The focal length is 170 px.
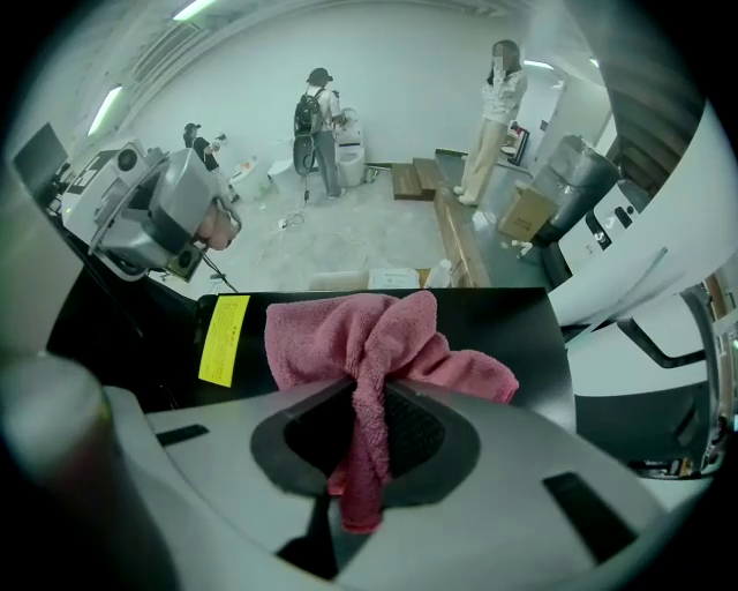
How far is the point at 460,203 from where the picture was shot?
5.792ft

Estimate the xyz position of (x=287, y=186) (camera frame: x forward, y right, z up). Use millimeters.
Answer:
(2288, -1215, 1609)

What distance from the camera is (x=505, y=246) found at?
4.687 feet

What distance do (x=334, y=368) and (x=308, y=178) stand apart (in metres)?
3.329

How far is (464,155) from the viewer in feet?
7.671

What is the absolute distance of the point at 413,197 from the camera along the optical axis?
2180 mm

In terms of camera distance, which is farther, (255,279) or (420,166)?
(420,166)

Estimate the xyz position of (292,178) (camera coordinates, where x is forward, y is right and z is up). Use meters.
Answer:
(2.258, -1.140, 1.727)

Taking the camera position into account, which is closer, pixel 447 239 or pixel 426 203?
pixel 447 239

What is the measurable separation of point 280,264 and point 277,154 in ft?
6.662

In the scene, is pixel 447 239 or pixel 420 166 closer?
pixel 447 239

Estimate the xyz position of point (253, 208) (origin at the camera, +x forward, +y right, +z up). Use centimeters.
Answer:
(235.5, -184.0, 134.4)

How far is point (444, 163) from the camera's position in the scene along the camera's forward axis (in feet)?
7.427

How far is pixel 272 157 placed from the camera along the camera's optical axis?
226.6cm

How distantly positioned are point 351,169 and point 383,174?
24.42 inches

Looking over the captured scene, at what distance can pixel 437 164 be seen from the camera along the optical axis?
230.6 cm

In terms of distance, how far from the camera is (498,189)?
77.04 inches

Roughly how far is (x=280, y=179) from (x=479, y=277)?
2851 mm

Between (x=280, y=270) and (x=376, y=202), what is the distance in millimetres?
1505

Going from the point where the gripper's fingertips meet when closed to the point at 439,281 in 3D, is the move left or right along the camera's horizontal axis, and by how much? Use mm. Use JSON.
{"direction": "right", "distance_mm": 241}

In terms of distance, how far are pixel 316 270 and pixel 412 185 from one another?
5.961 feet

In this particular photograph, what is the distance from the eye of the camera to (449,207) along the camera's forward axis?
5.695 feet

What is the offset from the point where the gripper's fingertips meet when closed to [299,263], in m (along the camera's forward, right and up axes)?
(1.698, -0.731, 0.356)

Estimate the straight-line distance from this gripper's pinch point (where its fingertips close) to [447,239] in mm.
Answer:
1935
